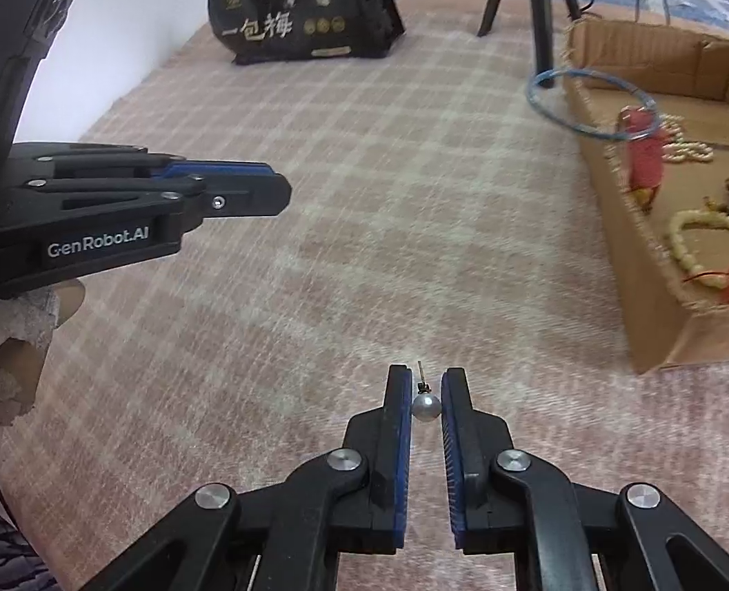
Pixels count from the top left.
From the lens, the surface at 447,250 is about 0.224m away.
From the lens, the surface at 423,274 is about 0.218m away.
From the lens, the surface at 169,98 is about 0.468m away.
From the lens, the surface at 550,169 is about 0.241m away.
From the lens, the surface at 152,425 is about 0.208m away.
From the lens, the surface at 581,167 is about 0.236m away.
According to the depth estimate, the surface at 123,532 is 0.173m from the camera.
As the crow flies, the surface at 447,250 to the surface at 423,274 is 0.020m.
